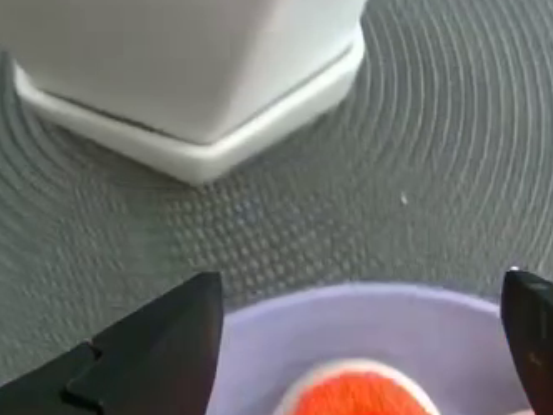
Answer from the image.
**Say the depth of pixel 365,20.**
about 22.9 centimetres

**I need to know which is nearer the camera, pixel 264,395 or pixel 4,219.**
pixel 264,395

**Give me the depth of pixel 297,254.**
about 18.8 centimetres

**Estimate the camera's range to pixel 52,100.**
about 18.3 centimetres

